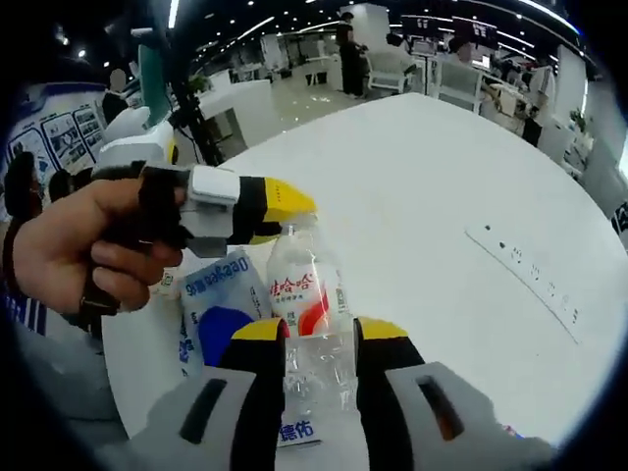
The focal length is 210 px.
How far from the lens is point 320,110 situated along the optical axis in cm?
203.3

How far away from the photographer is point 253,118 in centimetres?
154.5

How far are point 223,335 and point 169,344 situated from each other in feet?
0.40

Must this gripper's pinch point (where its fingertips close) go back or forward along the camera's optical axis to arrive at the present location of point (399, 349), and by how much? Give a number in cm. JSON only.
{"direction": "back", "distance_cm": 5.3}

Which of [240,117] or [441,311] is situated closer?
[441,311]

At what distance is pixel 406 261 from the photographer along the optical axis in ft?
0.58

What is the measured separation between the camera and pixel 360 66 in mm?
2238

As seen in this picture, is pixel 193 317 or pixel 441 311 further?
pixel 193 317

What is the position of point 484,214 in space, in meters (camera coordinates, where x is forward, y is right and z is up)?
(0.172, 0.183, 0.018)

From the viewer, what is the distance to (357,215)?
0.23 meters

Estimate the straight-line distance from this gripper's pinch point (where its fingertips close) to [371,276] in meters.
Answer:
0.07

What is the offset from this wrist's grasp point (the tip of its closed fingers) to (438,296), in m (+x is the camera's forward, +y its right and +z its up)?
(0.022, 0.092, -0.001)

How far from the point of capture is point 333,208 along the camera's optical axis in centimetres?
24.2

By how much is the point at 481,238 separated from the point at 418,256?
2.91 inches

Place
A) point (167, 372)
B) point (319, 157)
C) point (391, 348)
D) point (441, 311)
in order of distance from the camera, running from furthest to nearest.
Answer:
point (319, 157) > point (167, 372) > point (441, 311) > point (391, 348)

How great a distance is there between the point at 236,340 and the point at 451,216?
0.22m

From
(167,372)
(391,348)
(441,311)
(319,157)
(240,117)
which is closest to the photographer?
(391,348)

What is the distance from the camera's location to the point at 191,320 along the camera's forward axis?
19.5 cm

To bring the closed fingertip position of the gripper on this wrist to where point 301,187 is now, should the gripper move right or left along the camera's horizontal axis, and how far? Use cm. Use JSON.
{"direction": "left", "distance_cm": 3.2}

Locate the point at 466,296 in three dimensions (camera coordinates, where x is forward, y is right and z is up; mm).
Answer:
(139, 130, -57)

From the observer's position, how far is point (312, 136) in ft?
1.18

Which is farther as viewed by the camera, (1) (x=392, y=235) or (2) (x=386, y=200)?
(2) (x=386, y=200)

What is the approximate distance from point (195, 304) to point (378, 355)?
212mm

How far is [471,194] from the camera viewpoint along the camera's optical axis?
7.52 inches

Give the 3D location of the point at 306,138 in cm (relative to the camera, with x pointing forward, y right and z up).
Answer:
(36.1, -2.0, 17.2)

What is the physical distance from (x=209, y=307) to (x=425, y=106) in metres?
0.50

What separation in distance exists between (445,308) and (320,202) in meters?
0.18
